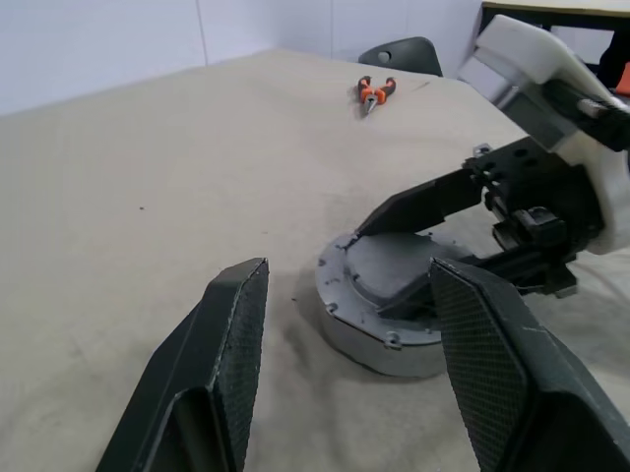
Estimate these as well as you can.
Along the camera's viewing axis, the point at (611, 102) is 133 mm out.
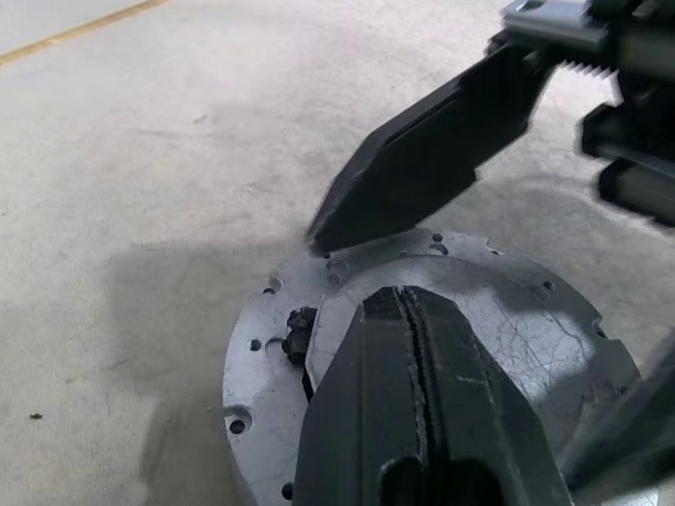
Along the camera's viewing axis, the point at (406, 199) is 131 mm out.
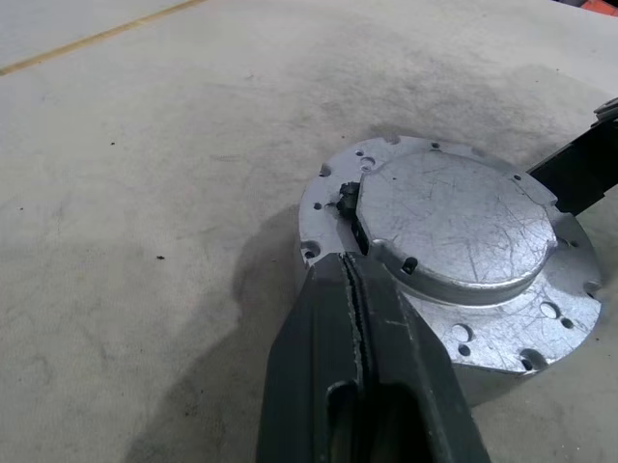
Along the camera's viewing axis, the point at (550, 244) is 108 mm out.
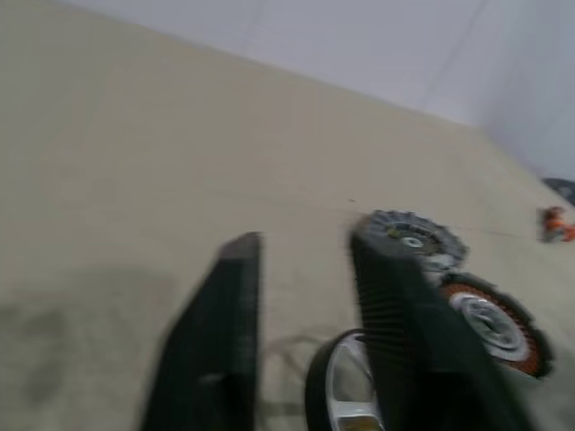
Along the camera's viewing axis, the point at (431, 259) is 365 mm out.
